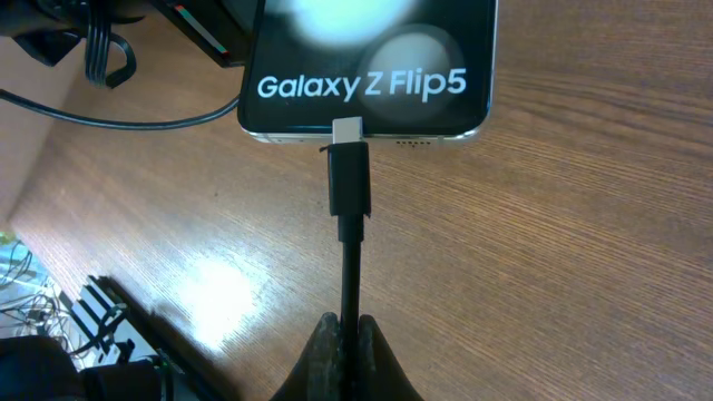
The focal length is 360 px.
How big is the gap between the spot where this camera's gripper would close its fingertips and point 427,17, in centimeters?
8.6

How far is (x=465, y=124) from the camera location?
0.285 ft

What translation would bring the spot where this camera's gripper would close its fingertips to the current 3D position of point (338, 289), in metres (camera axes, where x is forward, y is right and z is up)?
(0.214, -0.013, -0.042)

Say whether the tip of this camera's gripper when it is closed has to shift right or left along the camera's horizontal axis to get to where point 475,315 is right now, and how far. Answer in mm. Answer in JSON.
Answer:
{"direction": "right", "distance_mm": 86}

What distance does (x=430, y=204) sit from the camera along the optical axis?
0.291m

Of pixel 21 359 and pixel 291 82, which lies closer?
pixel 291 82

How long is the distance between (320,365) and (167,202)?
44.6 cm

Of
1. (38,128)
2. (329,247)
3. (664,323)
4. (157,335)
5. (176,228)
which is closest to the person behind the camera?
(664,323)

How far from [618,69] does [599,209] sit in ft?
0.337

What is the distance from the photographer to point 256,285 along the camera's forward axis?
35.1cm

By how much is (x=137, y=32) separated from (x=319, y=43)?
0.659 meters

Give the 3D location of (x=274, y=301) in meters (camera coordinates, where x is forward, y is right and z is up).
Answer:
(0.336, -0.073, -0.095)

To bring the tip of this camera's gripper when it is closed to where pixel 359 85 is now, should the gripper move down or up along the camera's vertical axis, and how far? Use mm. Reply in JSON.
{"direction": "up", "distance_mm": 66}

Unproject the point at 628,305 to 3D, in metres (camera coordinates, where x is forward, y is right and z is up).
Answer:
(0.216, 0.166, -0.064)

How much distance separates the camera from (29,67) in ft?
2.035

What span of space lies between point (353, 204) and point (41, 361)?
0.300m

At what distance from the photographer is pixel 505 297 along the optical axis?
0.249 metres

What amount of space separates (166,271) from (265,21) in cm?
38.6

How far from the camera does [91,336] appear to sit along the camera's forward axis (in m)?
0.411

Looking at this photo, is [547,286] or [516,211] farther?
[516,211]

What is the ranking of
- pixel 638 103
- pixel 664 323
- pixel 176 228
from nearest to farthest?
pixel 664 323 < pixel 638 103 < pixel 176 228

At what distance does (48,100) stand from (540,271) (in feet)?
2.733

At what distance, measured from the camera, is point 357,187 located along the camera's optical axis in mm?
92

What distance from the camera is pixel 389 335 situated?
10.98 inches

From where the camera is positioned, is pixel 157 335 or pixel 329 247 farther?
pixel 157 335

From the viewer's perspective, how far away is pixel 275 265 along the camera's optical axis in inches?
13.61

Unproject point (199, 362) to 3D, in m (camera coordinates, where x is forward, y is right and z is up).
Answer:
(0.359, -0.153, -0.163)
